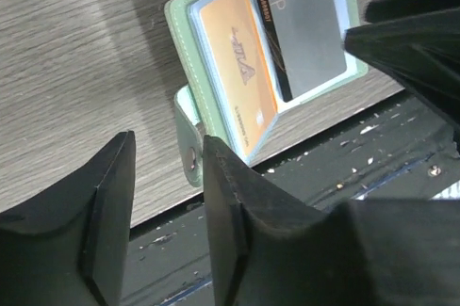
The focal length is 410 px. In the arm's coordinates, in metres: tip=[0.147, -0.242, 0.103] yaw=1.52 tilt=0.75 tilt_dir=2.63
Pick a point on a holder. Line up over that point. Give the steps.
Holder: pixel (182, 23)
Spot straight below the gripper: (107, 94)
Offset right in the picture: about 0.026 m
Offset up in the picture: about 0.041 m
Picture right, in the arm's axes = (cos(yaw), sin(yaw)) = (cos(1.52), sin(1.52)) = (0.051, 0.999)
Picture up, in the arm's axes = (-sin(yaw), cos(yaw)) = (-0.999, 0.051)
Move = offset right * picture right + offset up * picture up = 0.026 * (0.051, 0.999) + 0.041 * (-0.999, 0.051) = (-0.040, 0.028) m
Target = tip + move = (0.147, -0.242) + (-0.040, 0.028) = (0.107, -0.214) m
Distance to move = sqrt((-0.040)^2 + 0.028^2) = 0.049 m
Lined up before moving (within 0.02 m)? 0.049 >= 0.02, so no
